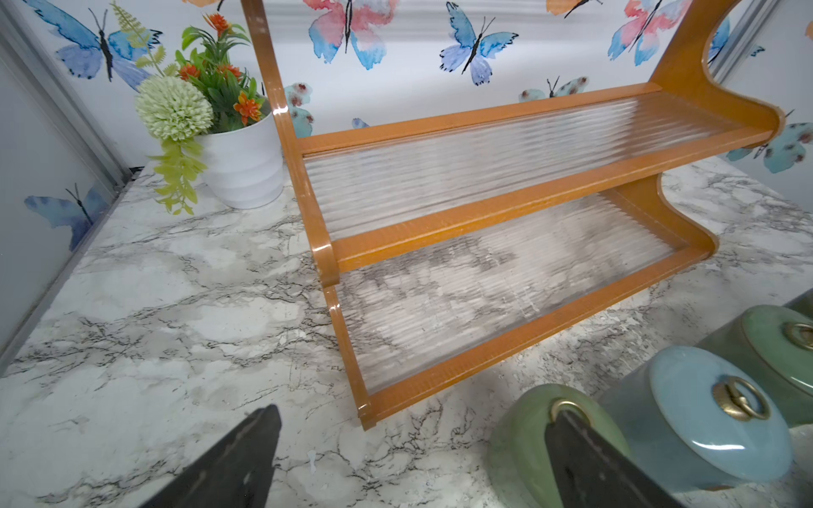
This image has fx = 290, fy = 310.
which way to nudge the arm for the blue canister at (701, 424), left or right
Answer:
right
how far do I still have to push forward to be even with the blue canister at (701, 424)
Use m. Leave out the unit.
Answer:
0.050
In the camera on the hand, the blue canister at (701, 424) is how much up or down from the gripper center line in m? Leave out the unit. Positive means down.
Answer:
0.076
